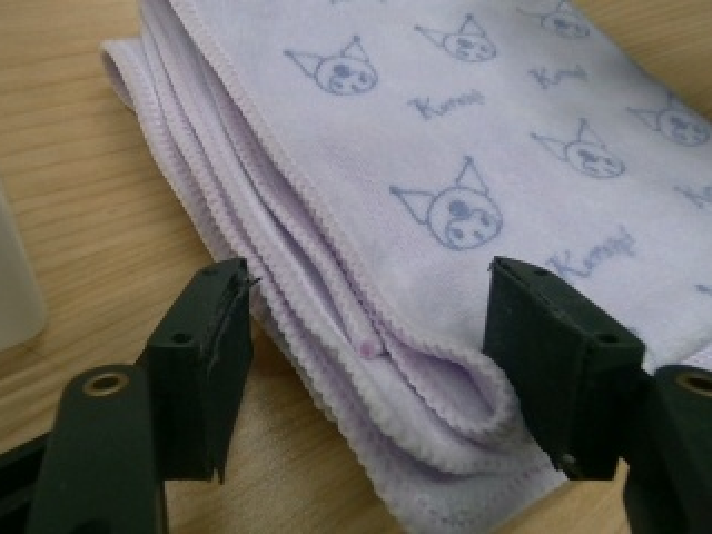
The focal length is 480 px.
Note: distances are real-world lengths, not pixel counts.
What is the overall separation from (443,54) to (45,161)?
0.131 meters

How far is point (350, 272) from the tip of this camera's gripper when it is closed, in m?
0.017

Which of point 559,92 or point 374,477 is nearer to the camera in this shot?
point 374,477

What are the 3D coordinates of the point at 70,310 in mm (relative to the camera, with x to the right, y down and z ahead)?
(-70, 11, 113)

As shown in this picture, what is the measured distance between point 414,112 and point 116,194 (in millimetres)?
91

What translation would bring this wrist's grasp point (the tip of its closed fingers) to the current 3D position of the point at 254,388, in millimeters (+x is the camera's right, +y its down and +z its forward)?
(-25, 22, 1)

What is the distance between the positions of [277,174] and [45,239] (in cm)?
6.4

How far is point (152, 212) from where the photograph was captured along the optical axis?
0.135m

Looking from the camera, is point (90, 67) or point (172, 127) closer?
point (172, 127)

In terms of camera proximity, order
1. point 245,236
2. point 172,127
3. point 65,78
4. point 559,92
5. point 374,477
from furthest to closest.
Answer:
point 559,92 > point 65,78 > point 172,127 > point 245,236 > point 374,477

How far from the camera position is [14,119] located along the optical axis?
14.0 centimetres

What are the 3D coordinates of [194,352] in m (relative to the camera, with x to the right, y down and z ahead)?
(-0.022, 0.012, 0.064)

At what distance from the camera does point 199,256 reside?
0.131 meters

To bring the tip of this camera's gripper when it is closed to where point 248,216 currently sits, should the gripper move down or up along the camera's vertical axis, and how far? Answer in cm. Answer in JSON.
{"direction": "up", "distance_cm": 1.9}

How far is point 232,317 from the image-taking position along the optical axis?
3.12 inches

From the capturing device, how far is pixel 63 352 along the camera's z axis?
108mm

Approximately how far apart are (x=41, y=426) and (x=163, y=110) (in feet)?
0.284

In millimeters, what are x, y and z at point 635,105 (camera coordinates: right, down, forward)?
(103, -60, 186)

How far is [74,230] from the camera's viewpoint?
0.411 ft

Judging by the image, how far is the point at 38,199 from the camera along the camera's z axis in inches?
5.01

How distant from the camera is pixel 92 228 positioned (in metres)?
0.127

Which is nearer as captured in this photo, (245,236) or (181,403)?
(181,403)

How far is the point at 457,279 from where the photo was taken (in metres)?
0.103

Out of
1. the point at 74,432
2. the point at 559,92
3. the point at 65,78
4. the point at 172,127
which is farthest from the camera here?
the point at 559,92

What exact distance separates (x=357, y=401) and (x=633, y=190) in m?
0.121

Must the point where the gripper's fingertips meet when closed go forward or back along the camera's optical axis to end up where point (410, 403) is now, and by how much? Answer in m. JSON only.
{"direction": "back", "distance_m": 0.027}

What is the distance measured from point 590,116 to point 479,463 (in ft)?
0.447
